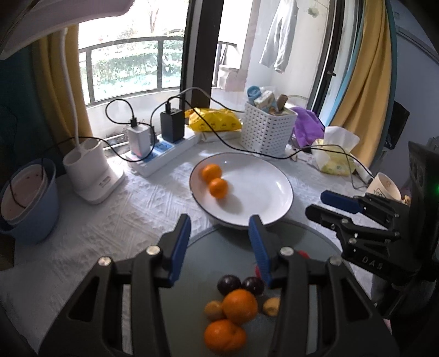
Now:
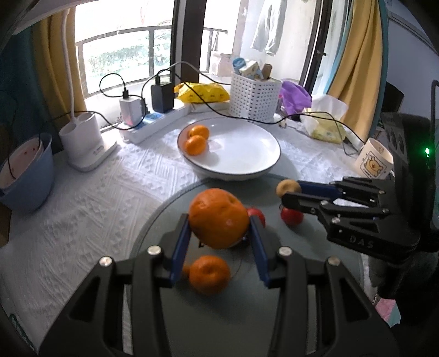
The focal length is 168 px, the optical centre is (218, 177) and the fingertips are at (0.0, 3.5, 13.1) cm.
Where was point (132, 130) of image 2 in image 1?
[141, 163]
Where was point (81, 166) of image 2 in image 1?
[87, 198]
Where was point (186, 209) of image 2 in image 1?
[199, 258]
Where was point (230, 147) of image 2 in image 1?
[242, 188]
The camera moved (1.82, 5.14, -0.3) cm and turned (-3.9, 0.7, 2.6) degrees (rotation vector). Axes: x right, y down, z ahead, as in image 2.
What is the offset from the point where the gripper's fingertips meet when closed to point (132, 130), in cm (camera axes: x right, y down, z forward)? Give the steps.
In image 1: (141, 163)
Lens distortion: too large to triangulate
Depth ≈ 28.9 cm
Right of the camera ≈ -16.8 cm
Down from the camera ≈ -9.1 cm
Offset = (right, down, depth) - fingertips = (-16.8, -9.1, 28.9) - (0.0, 3.5, 13.1) = (-16.8, -12.6, 15.8) cm
Would the fingertips close on that exact spot? no
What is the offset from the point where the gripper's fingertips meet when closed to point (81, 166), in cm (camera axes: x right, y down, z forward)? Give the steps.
In image 1: (87, 198)
Lens distortion: too large to triangulate
Depth ≈ 22.6 cm
Right of the camera ≈ -24.5 cm
Down from the camera ≈ -2.0 cm
Offset = (right, down, depth) - fingertips = (-24.5, -2.0, 22.6) - (0.0, 3.5, 13.1) = (-24.5, -5.5, 9.5) cm
Would the fingertips close on that exact spot? no
